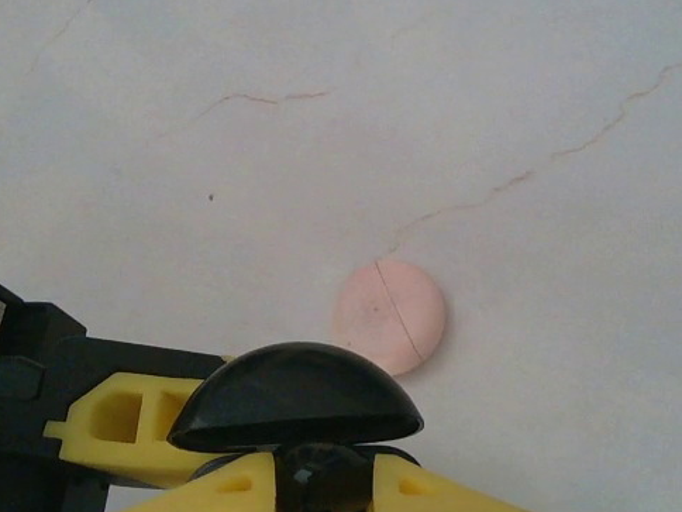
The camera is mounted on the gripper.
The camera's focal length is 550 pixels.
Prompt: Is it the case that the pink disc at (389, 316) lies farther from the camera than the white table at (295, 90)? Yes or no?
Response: No.

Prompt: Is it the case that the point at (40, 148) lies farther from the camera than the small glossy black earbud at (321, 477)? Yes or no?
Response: Yes.

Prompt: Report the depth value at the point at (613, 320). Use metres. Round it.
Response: 0.21 metres.

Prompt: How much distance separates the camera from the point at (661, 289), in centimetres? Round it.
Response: 21 centimetres.

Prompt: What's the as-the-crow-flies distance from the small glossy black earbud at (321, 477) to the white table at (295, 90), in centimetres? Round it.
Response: 27 centimetres.

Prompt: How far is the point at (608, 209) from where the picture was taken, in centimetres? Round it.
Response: 23 centimetres.

